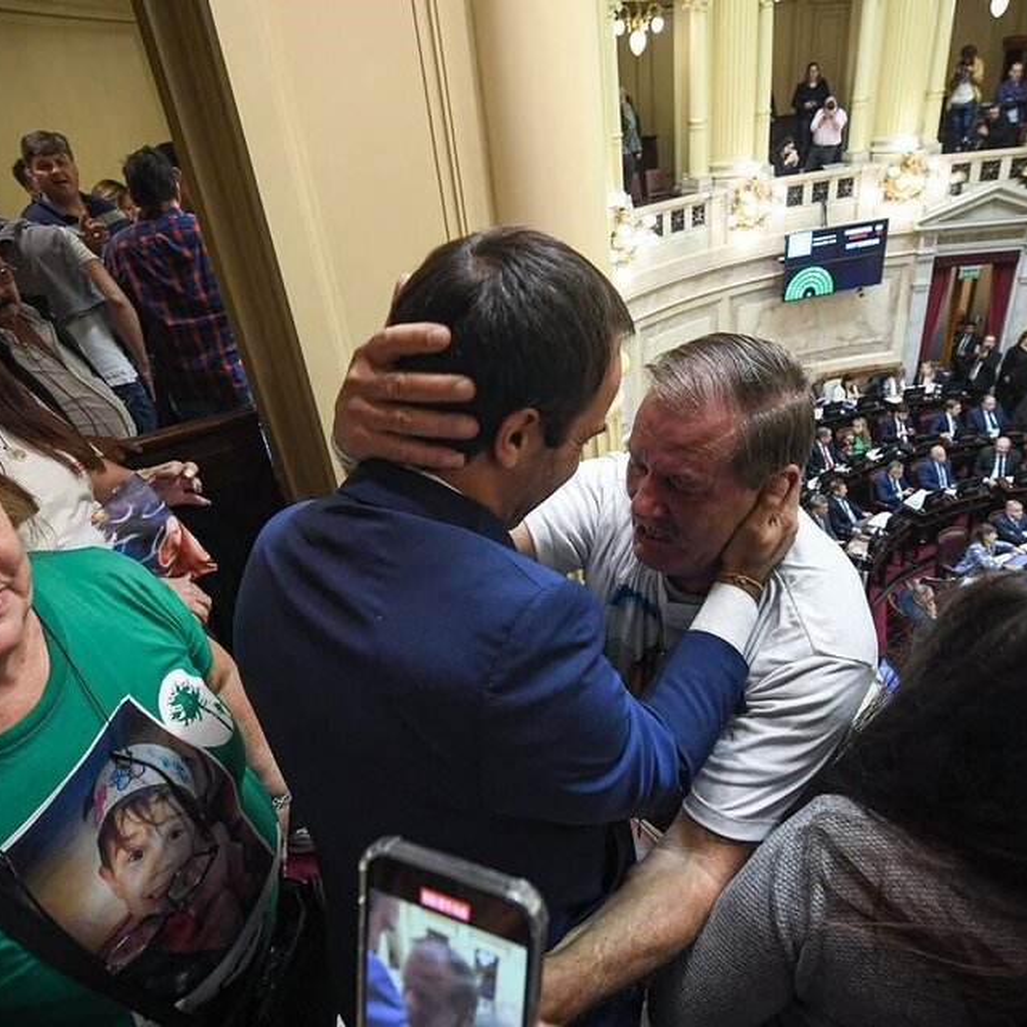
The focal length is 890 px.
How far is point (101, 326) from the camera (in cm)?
225.9
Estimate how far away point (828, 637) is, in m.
1.043
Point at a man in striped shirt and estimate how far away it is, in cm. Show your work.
Pixel: (175, 294)
Edge pixels: (137, 153), (211, 413)
Size in the image = √((211 − 137)² + (413 − 153)²) = 270 px
Real size ≈ 69.3 cm
Distance = focal length × real size ÷ size in the image = 890 × 69.3 ÷ 270 = 228.4 cm
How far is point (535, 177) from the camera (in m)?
1.519
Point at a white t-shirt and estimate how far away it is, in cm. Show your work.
Pixel: (777, 652)
Edge pixels: (565, 485), (832, 751)
Size in the image = √((832 − 565)² + (751 − 485)²) = 377 px
Real size ≈ 44.6 cm
Distance = focal length × real size ÷ size in the image = 890 × 44.6 ÷ 377 = 105.3 cm
